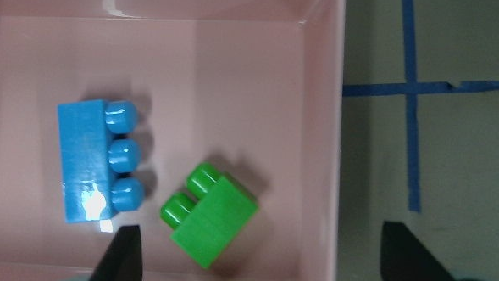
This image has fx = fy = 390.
Taken left-right from the claw, the blue block is located 4.5 inches left.
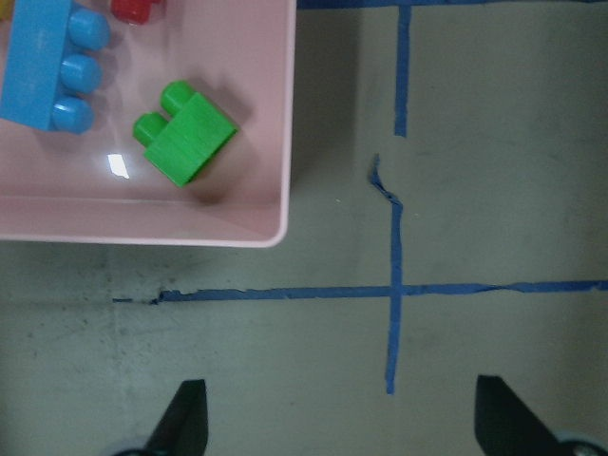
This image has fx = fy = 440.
Taken left-right from the claw, the blue block is located 7.6 inches left.
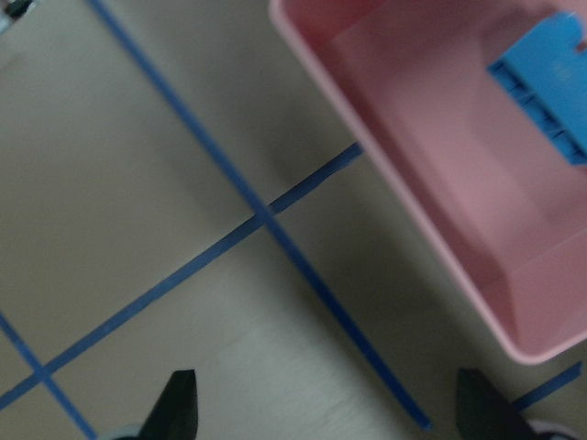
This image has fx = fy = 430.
Taken left-right from the claw, the blue block is located 5.8 inches right.
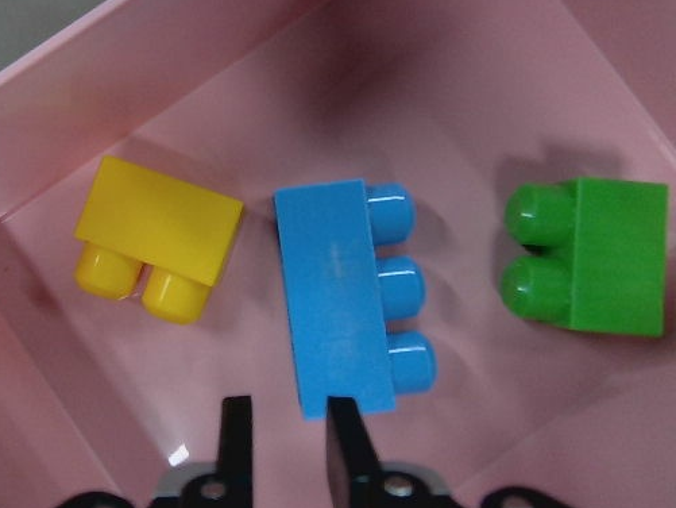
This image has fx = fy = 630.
Taken left-right from the claw, the yellow block at 165,222 is located 1.9 inches left.
